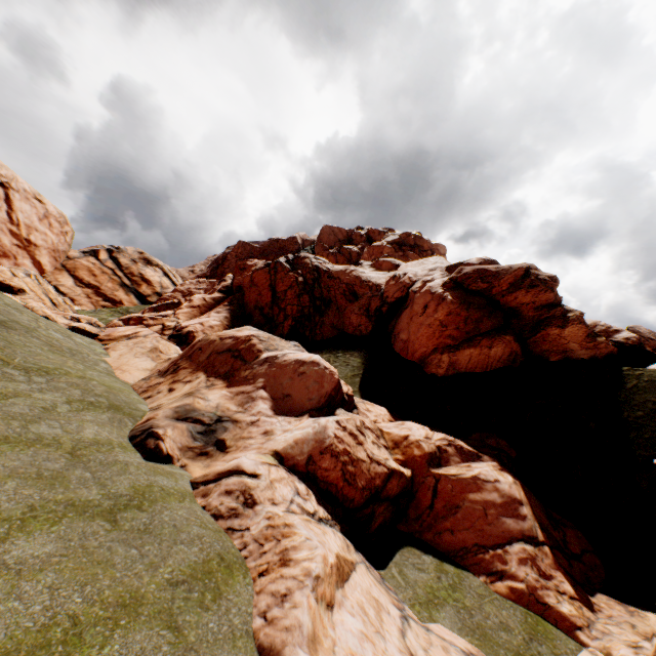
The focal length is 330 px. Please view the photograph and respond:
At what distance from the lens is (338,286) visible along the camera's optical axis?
40.3 m

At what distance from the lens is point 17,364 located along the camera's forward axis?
13.6 m

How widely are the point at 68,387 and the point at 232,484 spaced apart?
856 cm

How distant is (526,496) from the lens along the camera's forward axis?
51.5 ft

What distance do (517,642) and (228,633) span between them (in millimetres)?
9965

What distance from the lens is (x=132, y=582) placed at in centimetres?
670

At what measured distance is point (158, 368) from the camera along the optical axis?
22.2 metres

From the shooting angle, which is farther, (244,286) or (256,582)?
(244,286)

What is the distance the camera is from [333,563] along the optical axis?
8.54 metres

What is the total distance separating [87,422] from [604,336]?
32661 mm

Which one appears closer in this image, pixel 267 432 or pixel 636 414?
pixel 267 432

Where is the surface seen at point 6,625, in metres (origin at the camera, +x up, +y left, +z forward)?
(-4.76, 5.13, 5.24)

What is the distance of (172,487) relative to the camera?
1040 cm

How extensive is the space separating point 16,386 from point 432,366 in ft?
81.2

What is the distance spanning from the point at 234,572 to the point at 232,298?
34165 millimetres

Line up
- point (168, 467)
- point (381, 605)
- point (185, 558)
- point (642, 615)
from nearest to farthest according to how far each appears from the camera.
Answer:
point (185, 558)
point (381, 605)
point (168, 467)
point (642, 615)

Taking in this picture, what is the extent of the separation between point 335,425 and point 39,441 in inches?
388

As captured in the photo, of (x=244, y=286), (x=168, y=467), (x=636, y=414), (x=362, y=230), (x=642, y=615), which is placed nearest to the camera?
(x=168, y=467)

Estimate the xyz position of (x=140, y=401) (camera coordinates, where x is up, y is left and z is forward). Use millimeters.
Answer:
(-3610, 9214, 16156)

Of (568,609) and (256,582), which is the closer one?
(256,582)

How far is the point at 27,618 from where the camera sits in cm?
543

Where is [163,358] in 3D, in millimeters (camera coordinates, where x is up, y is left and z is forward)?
(-2286, 12437, 24797)

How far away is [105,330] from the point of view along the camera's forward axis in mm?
30953
